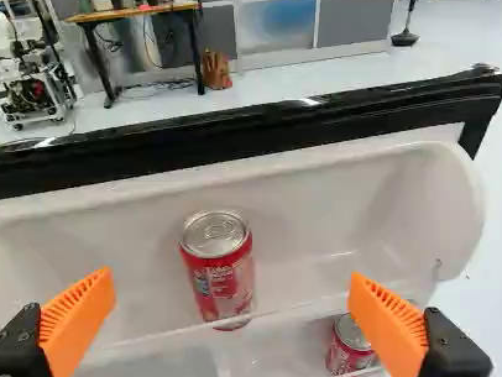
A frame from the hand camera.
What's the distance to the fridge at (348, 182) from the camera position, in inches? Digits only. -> 9.8
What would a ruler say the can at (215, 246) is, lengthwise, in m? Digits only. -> 0.094
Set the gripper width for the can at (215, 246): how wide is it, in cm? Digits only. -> 4.9
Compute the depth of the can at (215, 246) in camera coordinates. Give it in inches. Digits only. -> 8.4
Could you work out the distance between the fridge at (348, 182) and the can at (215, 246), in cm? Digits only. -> 12.5
